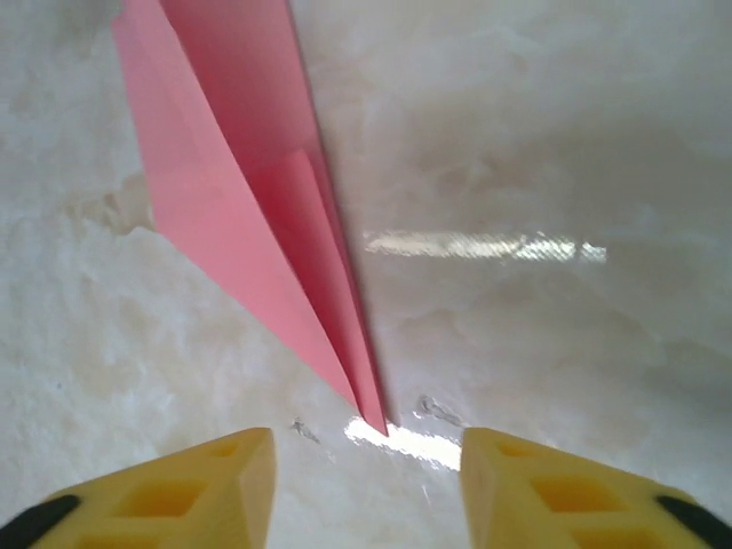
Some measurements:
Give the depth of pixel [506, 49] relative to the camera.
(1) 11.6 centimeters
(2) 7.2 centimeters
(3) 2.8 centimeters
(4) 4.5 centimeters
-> (1)
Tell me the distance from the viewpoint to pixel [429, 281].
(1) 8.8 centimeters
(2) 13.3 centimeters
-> (2)
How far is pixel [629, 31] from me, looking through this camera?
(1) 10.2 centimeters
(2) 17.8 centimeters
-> (1)
